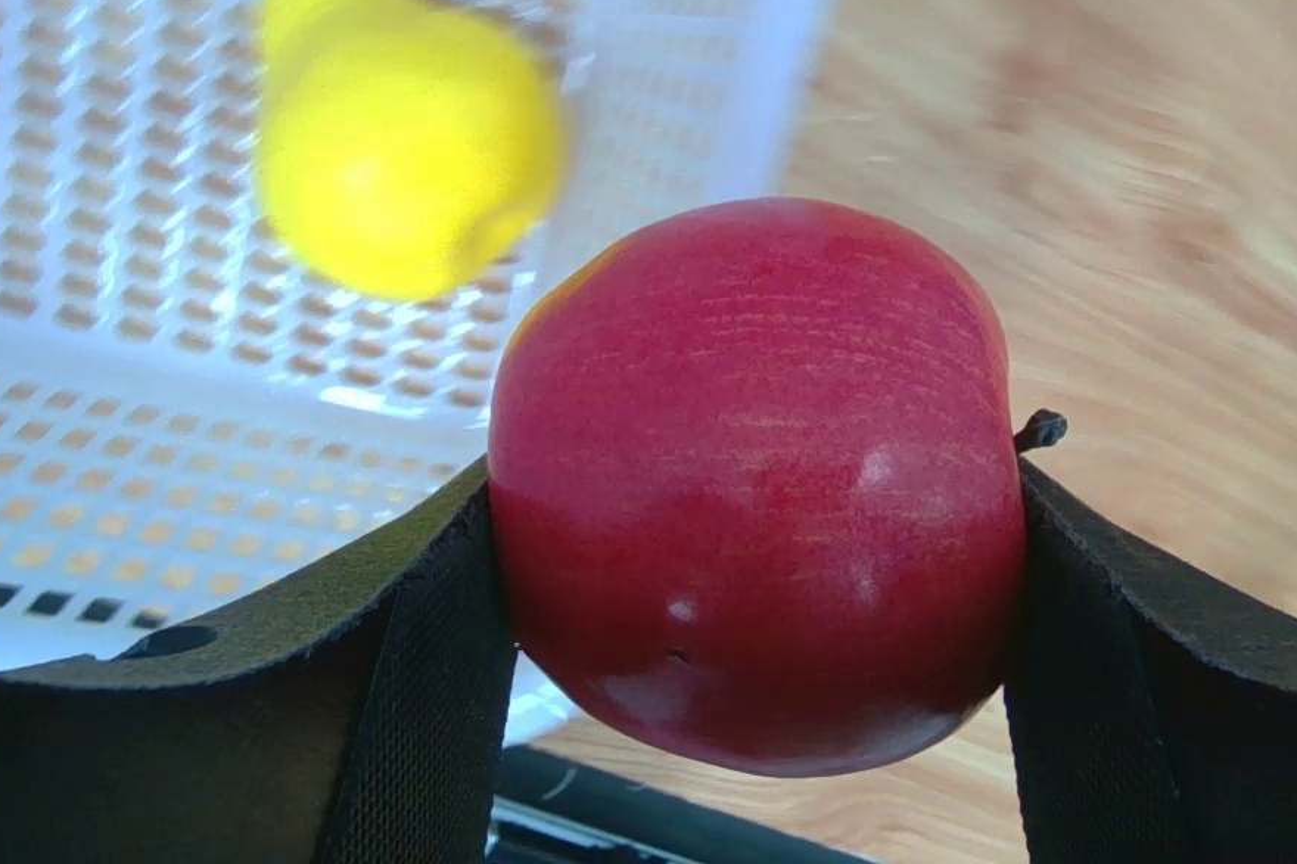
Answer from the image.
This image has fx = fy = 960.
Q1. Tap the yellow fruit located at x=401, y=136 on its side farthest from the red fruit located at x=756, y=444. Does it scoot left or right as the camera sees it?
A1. right

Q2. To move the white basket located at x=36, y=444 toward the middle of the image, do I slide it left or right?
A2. right

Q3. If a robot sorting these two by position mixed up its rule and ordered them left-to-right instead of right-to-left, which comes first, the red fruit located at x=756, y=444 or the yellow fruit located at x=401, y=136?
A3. the yellow fruit

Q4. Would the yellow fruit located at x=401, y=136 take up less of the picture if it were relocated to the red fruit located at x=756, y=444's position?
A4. no

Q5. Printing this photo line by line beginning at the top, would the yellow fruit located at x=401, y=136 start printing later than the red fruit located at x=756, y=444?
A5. no

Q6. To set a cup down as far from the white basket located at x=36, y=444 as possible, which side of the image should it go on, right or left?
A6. right

